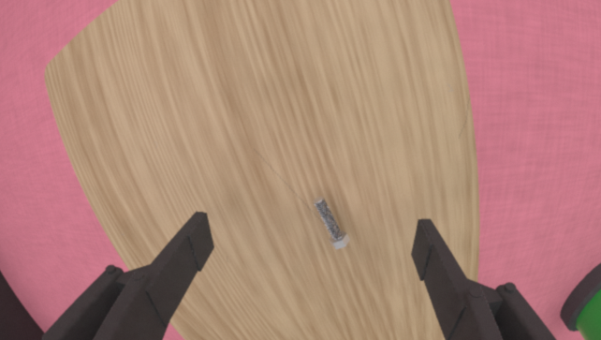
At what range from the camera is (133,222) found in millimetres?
172

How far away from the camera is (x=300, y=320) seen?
0.19 meters

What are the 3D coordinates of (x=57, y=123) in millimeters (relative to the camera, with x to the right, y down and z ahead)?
(-183, -32, 153)

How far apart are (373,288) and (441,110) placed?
0.12 metres

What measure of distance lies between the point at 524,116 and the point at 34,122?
345 mm

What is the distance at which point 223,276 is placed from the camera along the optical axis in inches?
7.00

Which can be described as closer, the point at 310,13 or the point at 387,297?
the point at 310,13

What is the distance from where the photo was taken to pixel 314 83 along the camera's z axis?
0.12 meters

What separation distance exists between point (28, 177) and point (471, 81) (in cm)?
35.8

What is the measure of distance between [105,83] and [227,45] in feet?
0.28

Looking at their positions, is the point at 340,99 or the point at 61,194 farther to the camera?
the point at 61,194

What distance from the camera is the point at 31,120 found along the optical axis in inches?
6.21

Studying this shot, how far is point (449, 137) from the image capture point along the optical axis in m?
0.12

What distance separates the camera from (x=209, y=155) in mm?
144

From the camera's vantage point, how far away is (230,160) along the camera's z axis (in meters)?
0.14

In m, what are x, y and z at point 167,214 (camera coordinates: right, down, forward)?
(-0.085, 0.028, 0.164)

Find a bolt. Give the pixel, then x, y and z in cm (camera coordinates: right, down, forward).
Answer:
(331, 224), at (1.6, 2.8, 14.2)
